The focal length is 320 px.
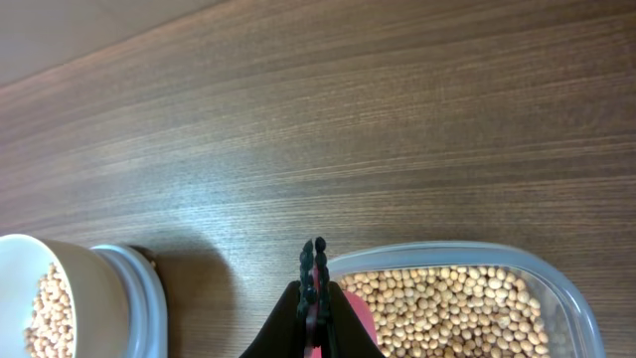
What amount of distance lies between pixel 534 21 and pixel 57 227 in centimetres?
54.9

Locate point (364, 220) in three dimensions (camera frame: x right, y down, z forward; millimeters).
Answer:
(42, 35, 271)

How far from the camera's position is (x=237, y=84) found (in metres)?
0.340

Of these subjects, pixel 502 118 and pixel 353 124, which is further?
pixel 353 124

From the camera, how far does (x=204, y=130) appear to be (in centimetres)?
34.4

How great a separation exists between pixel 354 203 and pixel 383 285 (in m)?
0.078

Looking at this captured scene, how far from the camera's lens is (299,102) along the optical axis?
12.23 inches

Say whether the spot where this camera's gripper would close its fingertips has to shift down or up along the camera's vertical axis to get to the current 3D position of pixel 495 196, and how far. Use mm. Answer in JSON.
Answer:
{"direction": "up", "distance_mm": 21}

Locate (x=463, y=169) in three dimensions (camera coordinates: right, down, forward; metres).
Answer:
(0.116, -0.007, 0.251)

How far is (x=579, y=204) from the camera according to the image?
22.2 cm

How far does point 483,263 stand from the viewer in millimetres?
173

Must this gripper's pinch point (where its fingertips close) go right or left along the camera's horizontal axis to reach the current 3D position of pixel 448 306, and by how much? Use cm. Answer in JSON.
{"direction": "right", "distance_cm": 9.1}

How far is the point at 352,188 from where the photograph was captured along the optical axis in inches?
10.98

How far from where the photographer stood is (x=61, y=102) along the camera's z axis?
43.8 centimetres

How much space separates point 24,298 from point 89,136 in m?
0.194

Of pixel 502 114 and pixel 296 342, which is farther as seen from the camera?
pixel 502 114

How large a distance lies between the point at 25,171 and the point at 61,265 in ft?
0.965

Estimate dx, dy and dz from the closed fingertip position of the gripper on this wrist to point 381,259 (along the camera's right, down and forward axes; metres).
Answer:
(0.040, 0.013, 0.097)

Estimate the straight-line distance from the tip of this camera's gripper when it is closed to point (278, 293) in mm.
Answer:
205

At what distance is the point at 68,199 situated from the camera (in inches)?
15.80

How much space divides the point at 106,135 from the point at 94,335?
0.248 m

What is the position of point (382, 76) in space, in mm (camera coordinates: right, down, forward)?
(60, -91, 286)

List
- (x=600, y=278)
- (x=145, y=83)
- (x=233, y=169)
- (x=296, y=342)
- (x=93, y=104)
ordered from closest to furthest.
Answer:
1. (x=296, y=342)
2. (x=600, y=278)
3. (x=233, y=169)
4. (x=145, y=83)
5. (x=93, y=104)

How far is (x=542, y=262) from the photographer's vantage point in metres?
0.164

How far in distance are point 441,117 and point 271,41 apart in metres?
0.189

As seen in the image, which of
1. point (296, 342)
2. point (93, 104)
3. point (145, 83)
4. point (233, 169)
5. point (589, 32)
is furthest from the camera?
point (93, 104)

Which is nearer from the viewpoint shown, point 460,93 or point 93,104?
point 460,93
